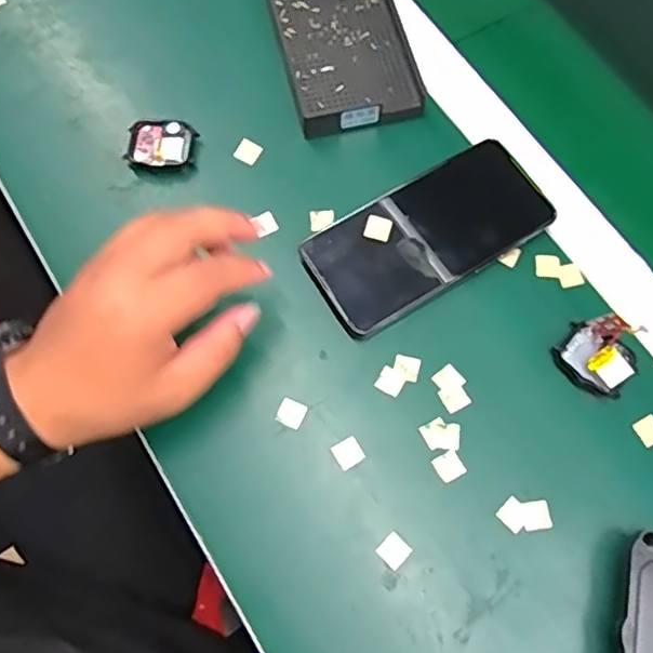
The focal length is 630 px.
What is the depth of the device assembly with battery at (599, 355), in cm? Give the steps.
Opposite edges: (627, 323), (574, 384)
Actual size across the view ~ 5.0 cm
Apparent size = sqrt((627 - 574)**2 + (384 - 323)**2) = 81 px
Distance from the camera = focal length * actual size / apparent size = 630 * 5.0 / 81 = 38.9 cm
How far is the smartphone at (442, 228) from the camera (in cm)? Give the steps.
Opposite edges: (324, 296), (526, 175)
Actual size across the view ~ 15.9 cm
Apparent size = sqrt((526 - 324)**2 + (296 - 175)**2) = 235 px
Distance from the camera = focal length * actual size / apparent size = 630 * 15.9 / 235 = 42.6 cm
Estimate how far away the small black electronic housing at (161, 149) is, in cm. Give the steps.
Opposite edges: (127, 145), (196, 145)
Actual size across the view ~ 4.8 cm
Apparent size = 196 - 127 = 69 px
Distance from the camera = focal length * actual size / apparent size = 630 * 4.8 / 69 = 43.8 cm
